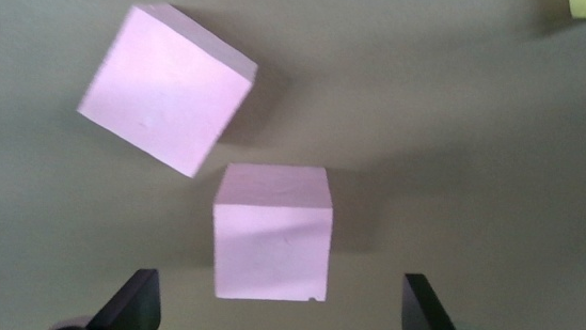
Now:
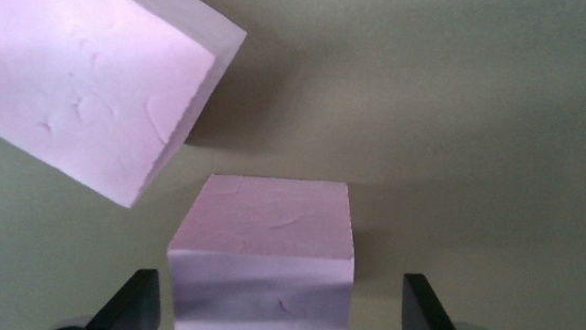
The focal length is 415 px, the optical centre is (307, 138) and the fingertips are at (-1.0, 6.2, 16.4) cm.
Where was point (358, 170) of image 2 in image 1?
[332, 158]
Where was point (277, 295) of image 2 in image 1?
[283, 234]
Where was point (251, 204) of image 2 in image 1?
[262, 180]
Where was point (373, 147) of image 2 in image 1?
[342, 142]
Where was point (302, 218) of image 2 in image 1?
[297, 187]
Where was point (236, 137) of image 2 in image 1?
[248, 135]
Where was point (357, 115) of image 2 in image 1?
[331, 120]
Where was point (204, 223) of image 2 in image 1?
[234, 190]
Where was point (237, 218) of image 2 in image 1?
[254, 187]
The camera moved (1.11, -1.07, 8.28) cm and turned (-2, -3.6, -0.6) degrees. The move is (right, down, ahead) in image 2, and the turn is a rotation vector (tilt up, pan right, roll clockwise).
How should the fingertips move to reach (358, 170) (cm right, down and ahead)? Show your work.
In image 1: (332, 158)
Lens distortion: small
With the camera's turn undone = (332, 158) rotated by (2, 3.6, 0.6) degrees = (358, 144)
Parallax in y = 144 - 170 = -26 px
Pixels from centre = 144 - 138 = 6 px
Depth = (focal length * move down - pixels from centre * move ahead) / parallax = (415 * (-1.07) - 6 * 8.28) / (-26) = (-444.05 - 49.68) / (-26) = -493.73 / (-26) = 19.0 cm
Right of the camera = (x - centre x) * depth / focal length = (358 - 307) * 19.0 / 415 = 2.3 cm
Down from the camera = (y - centre y) * depth / focal length = (170 - 138) * 19.0 / 415 = 1.5 cm
From the fingertips = (right, down, depth) - fingertips = (2.3, 1.5, 19.0) - (-1.0, 6.2, 16.4) = (3.3, -4.7, 2.6) cm
Between the fingers? no
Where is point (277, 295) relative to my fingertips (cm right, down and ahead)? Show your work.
In image 1: (283, 234)
Lens distortion: small
With the camera's turn undone = (283, 234) rotated by (2, 3.6, 0.6) degrees = (308, 219)
Parallax in y = 219 - 295 = -76 px
Pixels from centre = 219 - 138 = 81 px
Depth = (focal length * move down - pixels from centre * move ahead) / parallax = (415 * (-1.07) - 81 * 8.28) / (-76) = (-444.05 - 670.68) / (-76) = -1114.73 / (-76) = 14.7 cm
Right of the camera = (x - centre x) * depth / focal length = (277 - 307) * 14.7 / 415 = -1.1 cm
Down from the camera = (y - centre y) * depth / focal length = (295 - 138) * 14.7 / 415 = 5.6 cm
From the fingertips = (right, down, depth) - fingertips = (-1.1, 5.6, 14.7) - (-1.0, 6.2, 16.4) = (-0.1, -0.6, -1.7) cm
Between the fingers? yes
